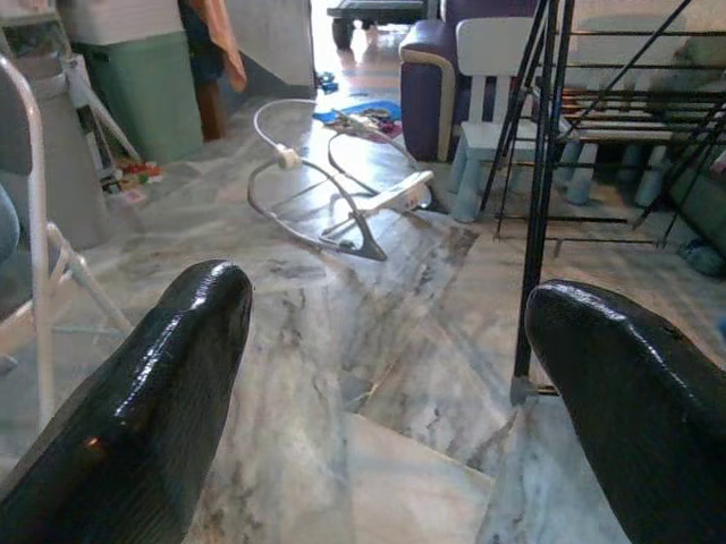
Input: Which sits further from the lens, the point at (177, 409) or the point at (511, 388)?
Output: The point at (511, 388), I'd say.
Input: Let me know whether the point at (238, 440) is farther from the camera than 40 cm.
Output: yes
Input: what is distance of the point at (193, 288) to the camera
In cm, please. A rough figure will do.
Output: I'd estimate 8 cm.
Input: Depth to the point at (664, 424), please. In cm, please. A rough figure will do.
Output: That's 6 cm.
Input: Determine whether the point at (646, 362) is located at a distance greater than 9.5 cm from the camera.
Output: no
